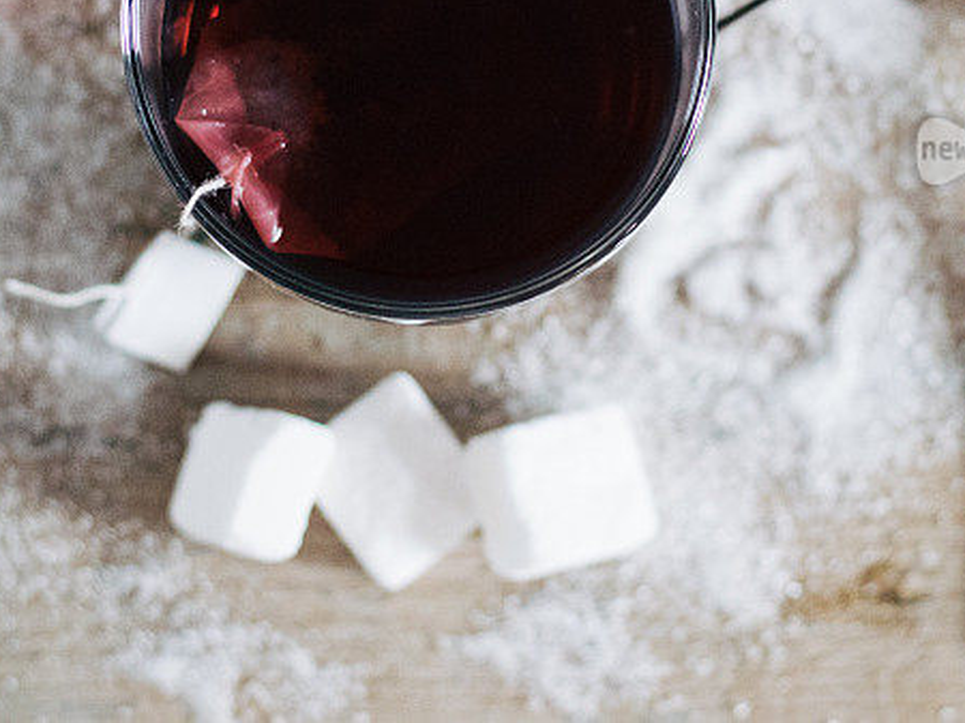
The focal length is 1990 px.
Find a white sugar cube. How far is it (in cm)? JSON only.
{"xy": [395, 483], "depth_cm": 28.9}
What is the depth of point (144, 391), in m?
0.295
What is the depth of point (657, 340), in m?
0.296
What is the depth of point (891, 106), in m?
0.298
